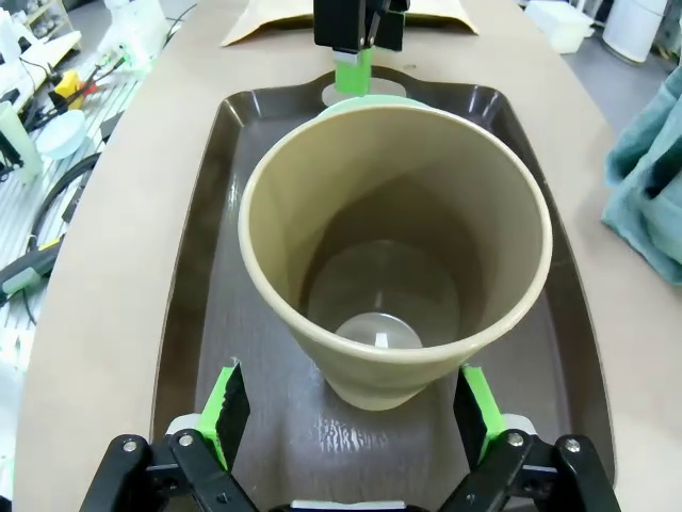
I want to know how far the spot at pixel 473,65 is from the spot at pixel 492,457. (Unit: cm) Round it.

45

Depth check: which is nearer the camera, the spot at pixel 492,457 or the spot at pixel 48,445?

spot at pixel 492,457

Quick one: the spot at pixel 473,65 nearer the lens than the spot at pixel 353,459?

No.

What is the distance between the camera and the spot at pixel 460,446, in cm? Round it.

21

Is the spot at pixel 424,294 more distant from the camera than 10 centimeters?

Yes.

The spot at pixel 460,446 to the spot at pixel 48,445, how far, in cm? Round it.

30

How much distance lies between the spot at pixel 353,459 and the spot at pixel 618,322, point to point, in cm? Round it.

22

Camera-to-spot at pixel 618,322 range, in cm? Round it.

24

